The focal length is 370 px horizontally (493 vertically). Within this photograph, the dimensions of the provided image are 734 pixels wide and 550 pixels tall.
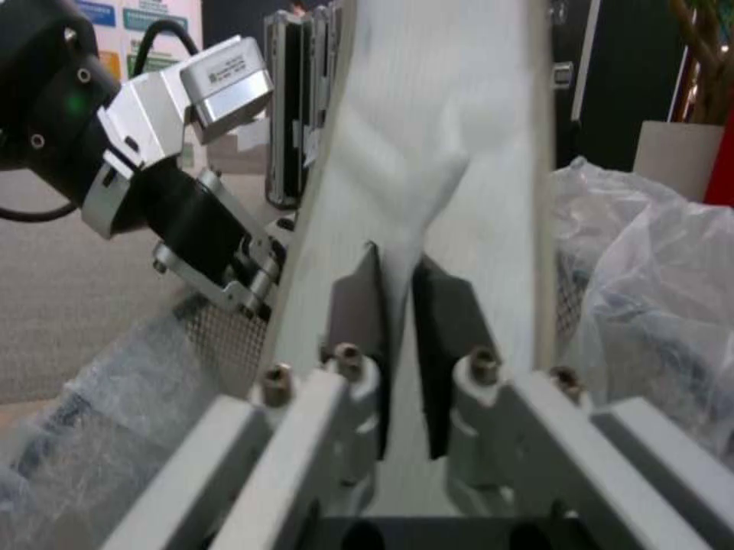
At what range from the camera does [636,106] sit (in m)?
2.149

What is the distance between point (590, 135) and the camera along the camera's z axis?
210.3cm

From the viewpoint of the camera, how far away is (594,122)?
2.087 meters

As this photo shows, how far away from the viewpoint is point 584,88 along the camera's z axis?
201.1cm

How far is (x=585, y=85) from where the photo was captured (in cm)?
200.7

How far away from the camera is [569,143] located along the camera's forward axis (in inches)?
79.15

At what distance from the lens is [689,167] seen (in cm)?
135.4

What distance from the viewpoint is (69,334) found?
877 mm

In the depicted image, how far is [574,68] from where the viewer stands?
1991 millimetres
